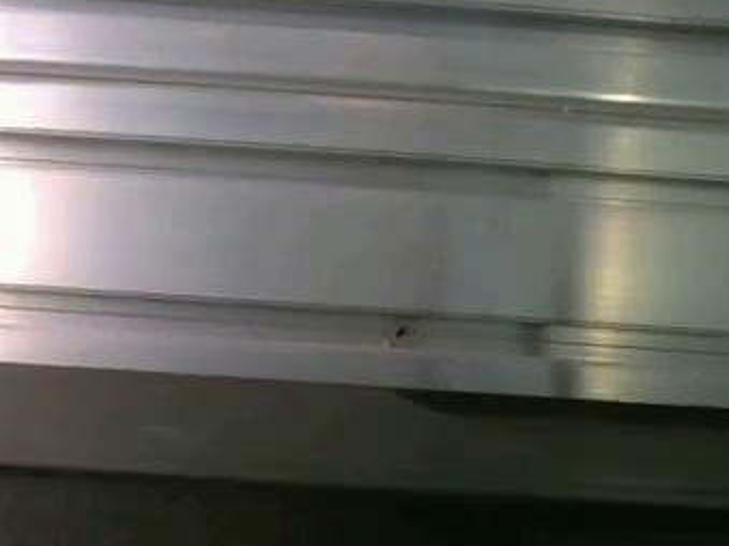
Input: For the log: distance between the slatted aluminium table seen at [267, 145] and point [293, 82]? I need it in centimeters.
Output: About 1.7 centimeters
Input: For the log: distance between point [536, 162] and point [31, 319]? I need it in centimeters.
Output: About 14.0 centimeters
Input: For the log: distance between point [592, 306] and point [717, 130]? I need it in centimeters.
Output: About 5.5 centimeters
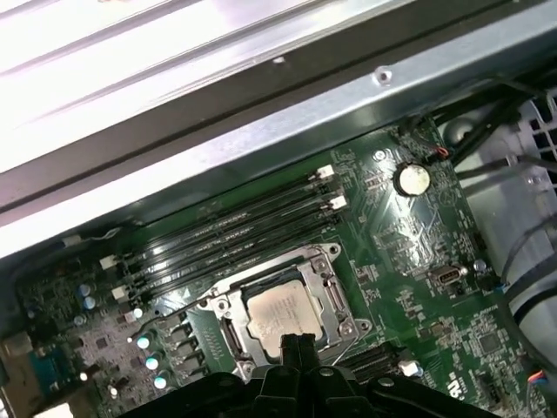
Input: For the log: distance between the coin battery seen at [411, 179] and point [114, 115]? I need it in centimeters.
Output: About 21.1 centimeters
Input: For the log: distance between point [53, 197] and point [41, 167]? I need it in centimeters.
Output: About 0.7 centimeters
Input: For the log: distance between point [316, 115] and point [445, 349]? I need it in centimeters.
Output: About 22.0 centimeters
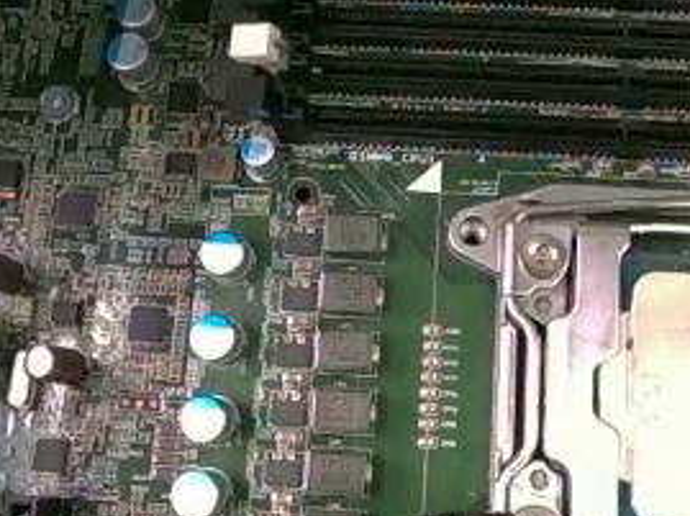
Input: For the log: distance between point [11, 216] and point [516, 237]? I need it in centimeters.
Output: About 9.6 centimeters
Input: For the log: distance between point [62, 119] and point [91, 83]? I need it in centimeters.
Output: About 0.9 centimeters
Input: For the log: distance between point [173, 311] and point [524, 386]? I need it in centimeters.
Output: About 6.6 centimeters
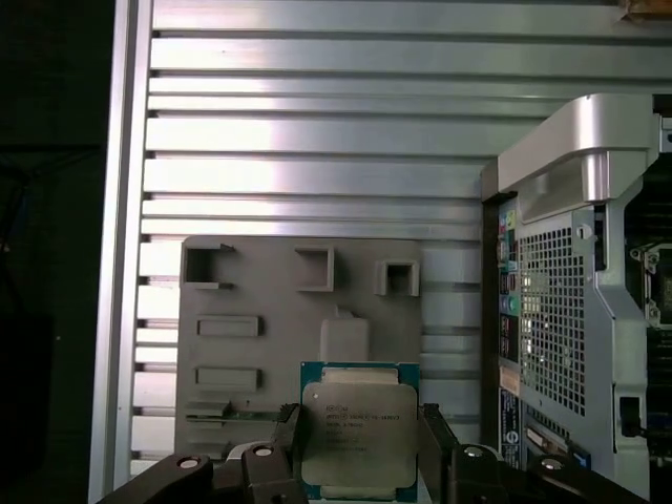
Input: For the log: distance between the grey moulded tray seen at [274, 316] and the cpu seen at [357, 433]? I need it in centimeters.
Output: About 23.1 centimeters
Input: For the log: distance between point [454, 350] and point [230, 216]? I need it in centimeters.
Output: About 24.0 centimeters
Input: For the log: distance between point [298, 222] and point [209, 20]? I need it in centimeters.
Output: About 21.6 centimeters
